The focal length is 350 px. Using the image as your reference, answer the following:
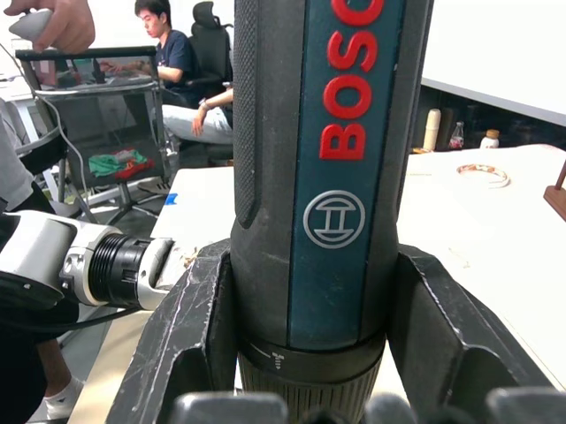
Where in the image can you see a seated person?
[173,62]

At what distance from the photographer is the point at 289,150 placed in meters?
0.061

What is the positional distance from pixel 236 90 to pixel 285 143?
15 millimetres

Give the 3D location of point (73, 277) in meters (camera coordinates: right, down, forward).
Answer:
(-0.167, 0.052, 0.266)

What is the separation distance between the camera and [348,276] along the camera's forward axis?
6.9 centimetres

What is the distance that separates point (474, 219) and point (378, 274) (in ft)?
1.678

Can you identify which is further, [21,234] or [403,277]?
[21,234]

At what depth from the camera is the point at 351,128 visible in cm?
6.0

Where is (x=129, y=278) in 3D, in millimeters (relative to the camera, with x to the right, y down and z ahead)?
(-122, 52, 264)

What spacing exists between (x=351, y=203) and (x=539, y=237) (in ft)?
1.729

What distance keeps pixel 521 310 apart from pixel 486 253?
0.328 feet

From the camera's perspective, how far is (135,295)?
0.265m

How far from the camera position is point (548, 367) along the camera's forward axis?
0.296 meters

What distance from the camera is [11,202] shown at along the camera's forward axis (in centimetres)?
48.9

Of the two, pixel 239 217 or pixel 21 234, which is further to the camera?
pixel 21 234

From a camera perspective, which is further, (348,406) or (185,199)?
(185,199)

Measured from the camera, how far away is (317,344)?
0.242 ft

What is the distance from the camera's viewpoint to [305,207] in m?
0.064
